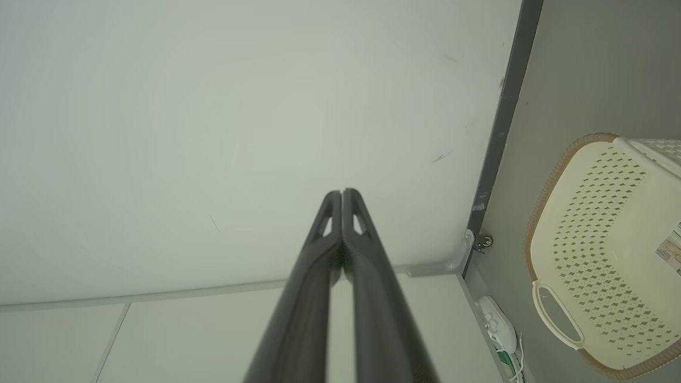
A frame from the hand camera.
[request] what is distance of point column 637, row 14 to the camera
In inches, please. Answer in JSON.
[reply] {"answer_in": 16.5}
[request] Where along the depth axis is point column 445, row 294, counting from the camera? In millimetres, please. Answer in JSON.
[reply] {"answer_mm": 983}
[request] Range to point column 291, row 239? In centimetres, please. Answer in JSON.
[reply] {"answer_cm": 91.9}
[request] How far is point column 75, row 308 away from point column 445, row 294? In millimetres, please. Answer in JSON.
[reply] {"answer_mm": 1256}
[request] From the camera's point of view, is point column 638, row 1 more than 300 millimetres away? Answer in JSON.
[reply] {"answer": true}
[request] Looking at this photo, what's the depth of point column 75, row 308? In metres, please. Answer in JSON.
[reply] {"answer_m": 0.925}
